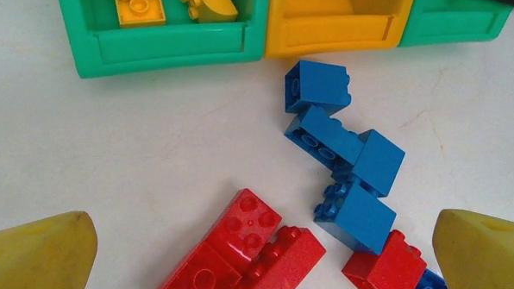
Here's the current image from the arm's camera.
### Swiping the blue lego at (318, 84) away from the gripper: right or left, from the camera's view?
Right

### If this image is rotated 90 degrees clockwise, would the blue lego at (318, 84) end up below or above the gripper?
Below

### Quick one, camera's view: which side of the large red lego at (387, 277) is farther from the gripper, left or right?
Right

